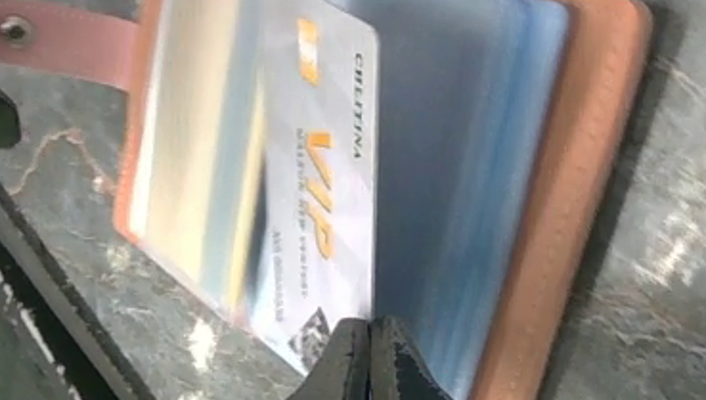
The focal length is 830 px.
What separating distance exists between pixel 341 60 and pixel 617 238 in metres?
0.060

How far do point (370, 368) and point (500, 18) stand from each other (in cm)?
6.9

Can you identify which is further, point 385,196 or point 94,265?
point 94,265

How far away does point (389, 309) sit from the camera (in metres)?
0.171

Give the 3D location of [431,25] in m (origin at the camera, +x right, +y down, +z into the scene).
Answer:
(0.015, -0.033, 0.160)

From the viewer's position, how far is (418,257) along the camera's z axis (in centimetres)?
16.5

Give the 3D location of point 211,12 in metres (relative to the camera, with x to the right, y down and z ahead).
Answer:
(-0.036, -0.048, 0.218)

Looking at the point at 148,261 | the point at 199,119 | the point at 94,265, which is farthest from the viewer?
the point at 94,265

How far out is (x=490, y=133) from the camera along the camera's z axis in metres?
0.151

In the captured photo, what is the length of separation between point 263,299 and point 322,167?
51 millimetres

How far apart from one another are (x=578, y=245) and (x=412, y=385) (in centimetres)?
5.2

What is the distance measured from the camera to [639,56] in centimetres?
13.3

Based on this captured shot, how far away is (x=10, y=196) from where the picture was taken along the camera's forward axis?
1.154 ft

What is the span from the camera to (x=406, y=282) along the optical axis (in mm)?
167

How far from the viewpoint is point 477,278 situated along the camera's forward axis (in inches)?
6.12

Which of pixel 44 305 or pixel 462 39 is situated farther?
pixel 44 305

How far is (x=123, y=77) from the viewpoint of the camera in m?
0.264

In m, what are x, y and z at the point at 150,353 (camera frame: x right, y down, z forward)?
(-0.064, 0.049, 0.264)

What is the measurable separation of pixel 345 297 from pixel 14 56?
0.150 meters

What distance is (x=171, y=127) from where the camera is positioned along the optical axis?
0.234 meters

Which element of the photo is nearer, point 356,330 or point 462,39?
point 356,330

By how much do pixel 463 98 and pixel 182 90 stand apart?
100 millimetres

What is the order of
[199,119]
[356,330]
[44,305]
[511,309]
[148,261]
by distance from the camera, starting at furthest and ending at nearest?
[44,305], [148,261], [199,119], [511,309], [356,330]
